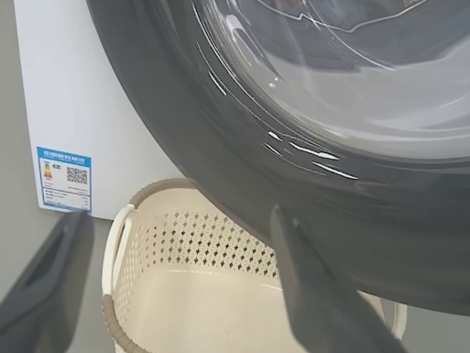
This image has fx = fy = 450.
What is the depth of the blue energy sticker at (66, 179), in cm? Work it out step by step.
Actual span ≈ 6.5 cm
Opposite edges: (39, 179), (90, 179)
Span in the image = 90 - 39 = 51 px
Distance = focal length · actual span / span in the image = 450 · 6.5 / 51 = 57.4 cm
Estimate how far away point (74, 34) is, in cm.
42.8
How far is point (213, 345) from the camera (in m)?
0.518
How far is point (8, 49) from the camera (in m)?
0.851
